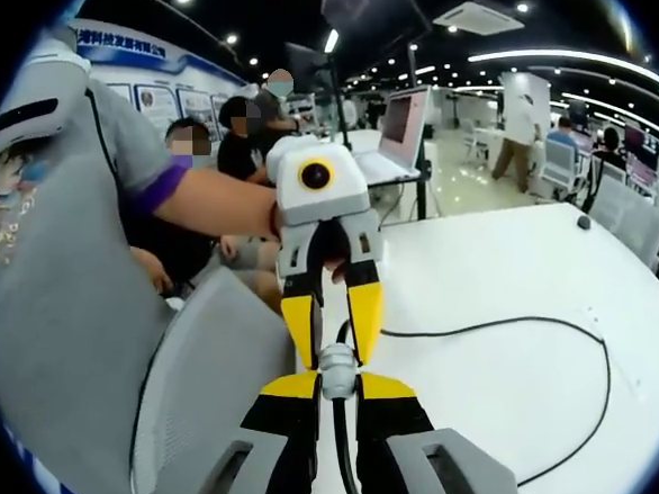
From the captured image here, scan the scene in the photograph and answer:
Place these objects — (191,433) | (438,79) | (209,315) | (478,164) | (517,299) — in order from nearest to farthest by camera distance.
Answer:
(191,433) < (209,315) < (517,299) < (478,164) < (438,79)

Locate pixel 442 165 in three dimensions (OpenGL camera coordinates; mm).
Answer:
(2204, 1615, -4127)

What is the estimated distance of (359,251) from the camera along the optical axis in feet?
0.565

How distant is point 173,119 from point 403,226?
7.173 feet

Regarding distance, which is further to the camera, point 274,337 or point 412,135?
point 412,135

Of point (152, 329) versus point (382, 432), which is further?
point (152, 329)

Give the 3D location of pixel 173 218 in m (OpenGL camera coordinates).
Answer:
(-0.240, 0.047, -0.311)

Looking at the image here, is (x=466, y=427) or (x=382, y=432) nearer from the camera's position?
(x=382, y=432)

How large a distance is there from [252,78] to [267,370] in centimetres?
451.7

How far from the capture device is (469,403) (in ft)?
0.756

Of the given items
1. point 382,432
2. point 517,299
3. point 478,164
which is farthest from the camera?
point 478,164

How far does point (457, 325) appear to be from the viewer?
35.0 centimetres

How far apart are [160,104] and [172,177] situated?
1978 millimetres

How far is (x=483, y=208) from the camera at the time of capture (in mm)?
2481

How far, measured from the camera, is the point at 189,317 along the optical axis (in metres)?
0.250

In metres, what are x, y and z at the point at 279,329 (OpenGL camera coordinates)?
(-0.087, -0.142, -0.390)

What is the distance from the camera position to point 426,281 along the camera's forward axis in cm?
45.6

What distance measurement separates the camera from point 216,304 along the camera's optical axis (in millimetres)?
294

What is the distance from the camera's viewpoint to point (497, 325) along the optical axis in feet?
1.063

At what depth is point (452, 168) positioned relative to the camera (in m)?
3.987

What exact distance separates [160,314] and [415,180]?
2.059 ft

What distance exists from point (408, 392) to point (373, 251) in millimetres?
106

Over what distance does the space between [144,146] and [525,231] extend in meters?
0.922
